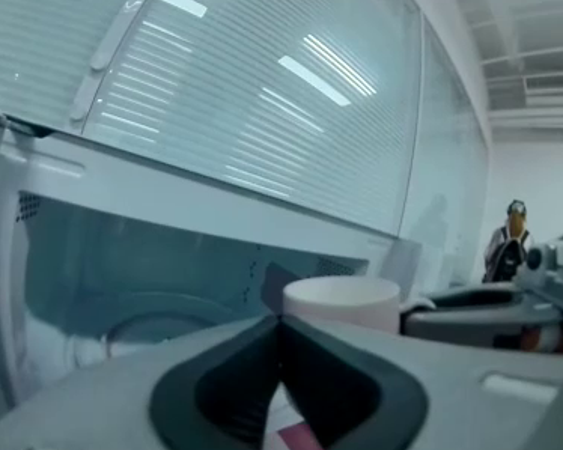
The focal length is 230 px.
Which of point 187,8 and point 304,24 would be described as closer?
point 187,8

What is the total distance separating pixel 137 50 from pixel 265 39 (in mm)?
324

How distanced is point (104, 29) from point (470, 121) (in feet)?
8.864

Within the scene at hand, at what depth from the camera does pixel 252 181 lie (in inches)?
20.44

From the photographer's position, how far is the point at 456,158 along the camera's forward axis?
1.511m

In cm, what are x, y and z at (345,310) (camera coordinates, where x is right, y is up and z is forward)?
(3.6, -4.8, 12.3)

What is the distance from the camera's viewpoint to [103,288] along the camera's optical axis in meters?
0.357

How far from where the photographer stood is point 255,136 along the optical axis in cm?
50.7

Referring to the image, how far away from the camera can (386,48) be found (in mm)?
831

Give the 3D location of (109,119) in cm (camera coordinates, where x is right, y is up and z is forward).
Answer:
(-30.7, 18.5, 31.4)

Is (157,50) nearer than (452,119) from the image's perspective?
Yes

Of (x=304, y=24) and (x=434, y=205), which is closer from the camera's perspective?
(x=304, y=24)

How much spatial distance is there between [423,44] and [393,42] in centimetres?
42.7

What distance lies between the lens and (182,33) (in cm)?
35.4

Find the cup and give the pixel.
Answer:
(339, 301)

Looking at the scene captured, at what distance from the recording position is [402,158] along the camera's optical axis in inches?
38.67

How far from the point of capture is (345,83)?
68.3 cm

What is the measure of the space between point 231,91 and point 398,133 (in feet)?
2.693
